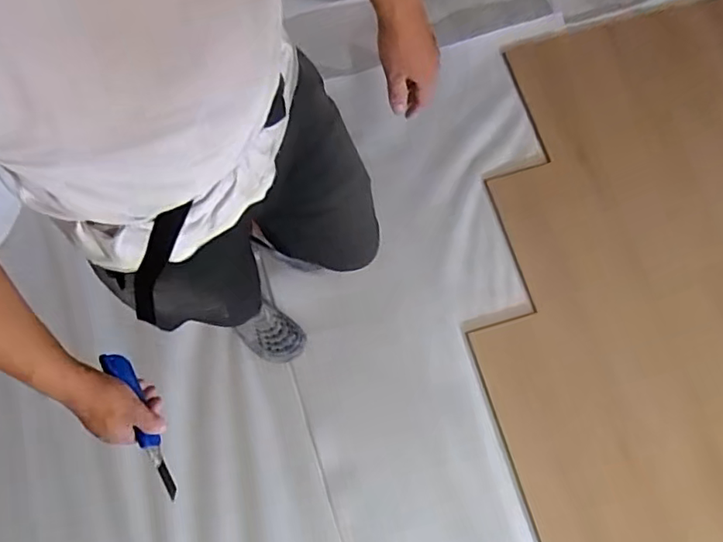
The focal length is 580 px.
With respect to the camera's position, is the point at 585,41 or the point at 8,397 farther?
the point at 585,41

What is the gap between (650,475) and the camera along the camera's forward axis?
57.70 inches

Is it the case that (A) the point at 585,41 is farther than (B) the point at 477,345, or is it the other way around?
(A) the point at 585,41

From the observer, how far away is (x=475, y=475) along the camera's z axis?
1422 mm

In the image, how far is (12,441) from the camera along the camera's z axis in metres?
1.38

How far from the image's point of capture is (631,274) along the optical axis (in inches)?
60.44

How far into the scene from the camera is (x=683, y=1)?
1797mm

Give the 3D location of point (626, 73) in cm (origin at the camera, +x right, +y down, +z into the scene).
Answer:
(75.7, -56.6, 171.6)

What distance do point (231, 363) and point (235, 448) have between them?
0.21m

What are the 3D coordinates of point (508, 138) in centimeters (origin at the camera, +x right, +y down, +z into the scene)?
(41.1, -37.1, 165.8)

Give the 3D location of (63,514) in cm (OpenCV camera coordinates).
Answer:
(-73.3, 59.9, 137.7)

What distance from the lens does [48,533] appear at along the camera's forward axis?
4.431 ft

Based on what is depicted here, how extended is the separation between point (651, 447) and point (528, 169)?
775 millimetres

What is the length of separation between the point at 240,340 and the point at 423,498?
1.927 feet

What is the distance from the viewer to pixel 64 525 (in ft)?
4.49

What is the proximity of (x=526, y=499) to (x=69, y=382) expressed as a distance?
3.880ft

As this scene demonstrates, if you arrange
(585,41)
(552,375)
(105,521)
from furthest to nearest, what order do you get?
(585,41) > (552,375) > (105,521)

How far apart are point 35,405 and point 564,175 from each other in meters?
1.52

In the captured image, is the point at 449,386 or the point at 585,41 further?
the point at 585,41

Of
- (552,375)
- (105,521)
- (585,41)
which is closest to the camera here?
(105,521)

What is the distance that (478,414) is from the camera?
1.46 m

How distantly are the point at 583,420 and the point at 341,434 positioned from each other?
0.59 m

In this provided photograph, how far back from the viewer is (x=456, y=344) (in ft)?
4.92
